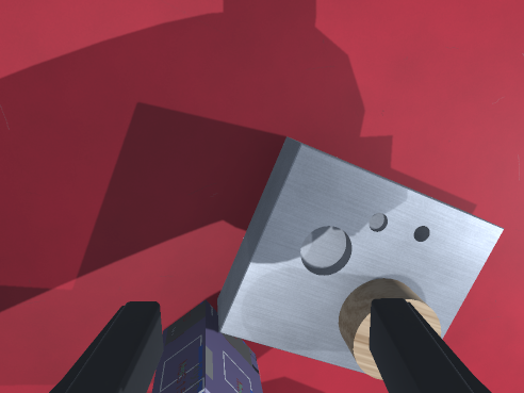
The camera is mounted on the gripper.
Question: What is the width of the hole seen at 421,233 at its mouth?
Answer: 9 mm

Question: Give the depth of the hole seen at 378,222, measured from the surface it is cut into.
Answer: 4 mm

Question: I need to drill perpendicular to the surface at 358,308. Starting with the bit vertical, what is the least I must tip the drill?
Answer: 90 deg

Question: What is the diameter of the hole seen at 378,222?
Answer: 10 mm

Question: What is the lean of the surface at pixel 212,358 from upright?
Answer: 0 deg

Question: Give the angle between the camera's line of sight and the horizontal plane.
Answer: 73 deg

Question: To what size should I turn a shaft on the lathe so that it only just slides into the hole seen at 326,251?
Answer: 26 mm

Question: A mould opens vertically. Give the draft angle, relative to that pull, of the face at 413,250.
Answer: 90 deg

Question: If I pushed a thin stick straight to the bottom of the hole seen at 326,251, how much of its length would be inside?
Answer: 8 mm

